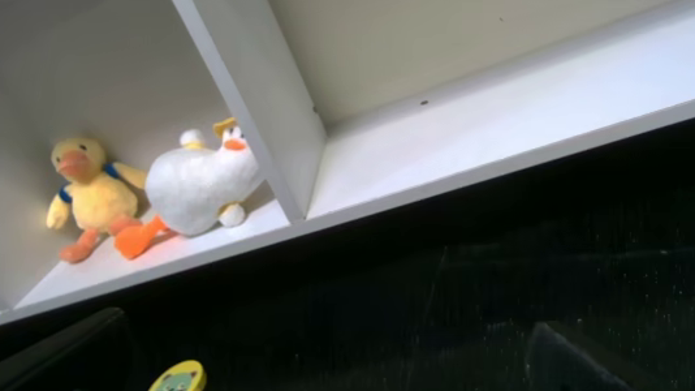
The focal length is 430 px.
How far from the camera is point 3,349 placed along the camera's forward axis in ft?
1.786

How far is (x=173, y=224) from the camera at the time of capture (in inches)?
14.76

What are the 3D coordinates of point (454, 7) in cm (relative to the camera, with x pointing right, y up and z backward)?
(10.9, 19.1, -43.1)

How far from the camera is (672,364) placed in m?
0.234

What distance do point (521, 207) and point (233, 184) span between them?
0.835ft

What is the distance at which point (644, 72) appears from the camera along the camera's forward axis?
0.321 m

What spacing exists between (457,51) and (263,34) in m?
0.207

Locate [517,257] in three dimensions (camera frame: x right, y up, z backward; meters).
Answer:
(0.134, -0.049, -0.342)

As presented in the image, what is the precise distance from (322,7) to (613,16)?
295 millimetres

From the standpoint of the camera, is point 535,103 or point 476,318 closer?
point 476,318

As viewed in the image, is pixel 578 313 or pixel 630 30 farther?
pixel 630 30

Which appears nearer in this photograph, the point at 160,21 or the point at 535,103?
the point at 535,103

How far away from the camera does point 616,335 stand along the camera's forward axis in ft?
0.848

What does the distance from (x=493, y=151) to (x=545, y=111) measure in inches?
2.49

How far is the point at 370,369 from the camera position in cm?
30.4

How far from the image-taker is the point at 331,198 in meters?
0.341

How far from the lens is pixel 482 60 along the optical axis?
0.458 m
